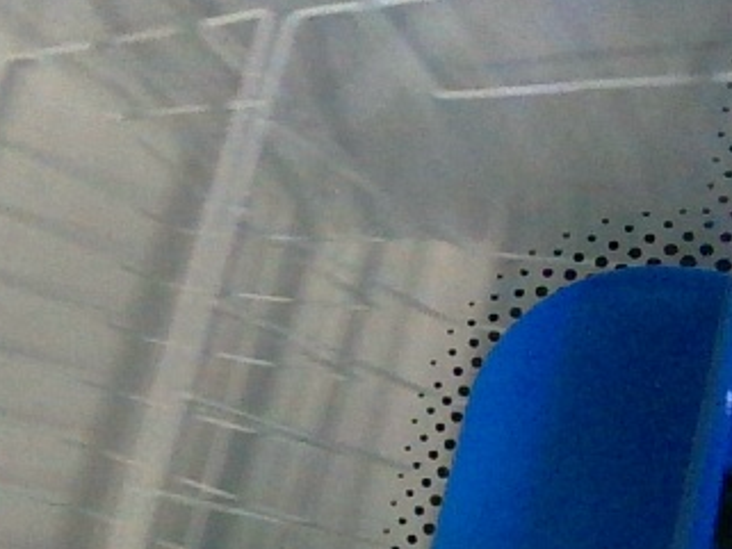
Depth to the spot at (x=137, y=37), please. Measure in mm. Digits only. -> 466
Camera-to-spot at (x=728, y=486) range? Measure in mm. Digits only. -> 101
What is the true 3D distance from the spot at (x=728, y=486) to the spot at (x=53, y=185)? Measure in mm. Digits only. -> 508
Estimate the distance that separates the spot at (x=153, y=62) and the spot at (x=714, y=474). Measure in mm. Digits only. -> 441
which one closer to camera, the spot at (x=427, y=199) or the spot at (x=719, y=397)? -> spot at (x=719, y=397)
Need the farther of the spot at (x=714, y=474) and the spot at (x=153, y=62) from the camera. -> spot at (x=153, y=62)
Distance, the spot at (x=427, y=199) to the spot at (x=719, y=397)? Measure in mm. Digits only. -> 410
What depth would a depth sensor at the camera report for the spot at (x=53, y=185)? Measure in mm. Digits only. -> 546
